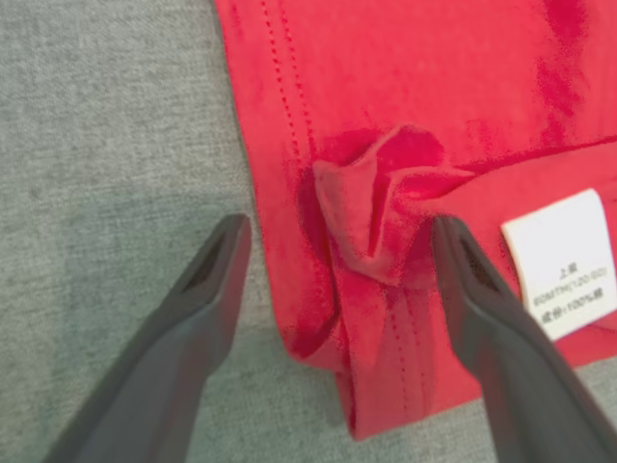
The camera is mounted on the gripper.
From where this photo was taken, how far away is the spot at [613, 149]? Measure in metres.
0.127 m
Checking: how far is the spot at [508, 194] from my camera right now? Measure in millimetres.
112 mm
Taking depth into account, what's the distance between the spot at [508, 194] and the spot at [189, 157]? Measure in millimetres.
78 mm
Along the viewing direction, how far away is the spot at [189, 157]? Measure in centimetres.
11.4 cm
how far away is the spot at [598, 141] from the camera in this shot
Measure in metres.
0.135 m
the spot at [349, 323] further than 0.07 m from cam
Yes
